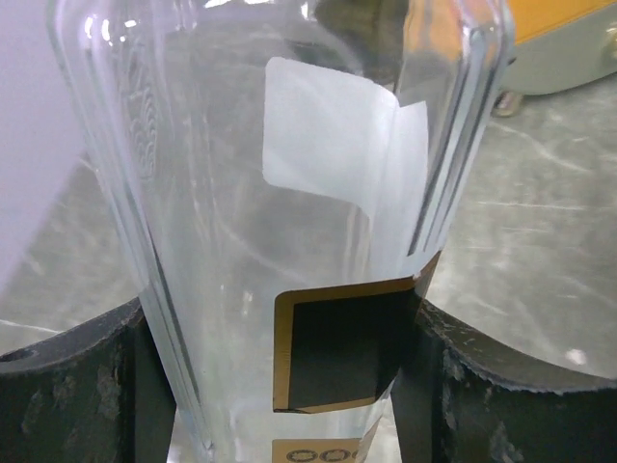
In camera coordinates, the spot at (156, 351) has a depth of 10.2 centimetres.
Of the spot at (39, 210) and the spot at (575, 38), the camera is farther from the spot at (39, 210).
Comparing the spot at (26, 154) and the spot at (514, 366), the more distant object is the spot at (26, 154).
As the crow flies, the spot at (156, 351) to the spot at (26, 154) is 57.0 centimetres.
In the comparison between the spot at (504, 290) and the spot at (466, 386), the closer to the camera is the spot at (466, 386).
